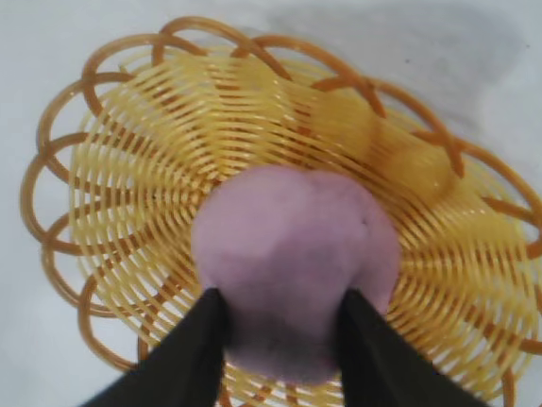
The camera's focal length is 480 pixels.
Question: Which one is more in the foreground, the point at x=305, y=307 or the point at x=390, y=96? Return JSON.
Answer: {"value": "point at x=305, y=307"}

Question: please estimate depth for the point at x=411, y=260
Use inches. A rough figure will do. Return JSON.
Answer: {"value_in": 6}

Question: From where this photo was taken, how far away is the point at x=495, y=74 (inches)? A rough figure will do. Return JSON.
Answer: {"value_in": 6}

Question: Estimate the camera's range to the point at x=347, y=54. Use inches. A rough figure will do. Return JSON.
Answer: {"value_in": 7}

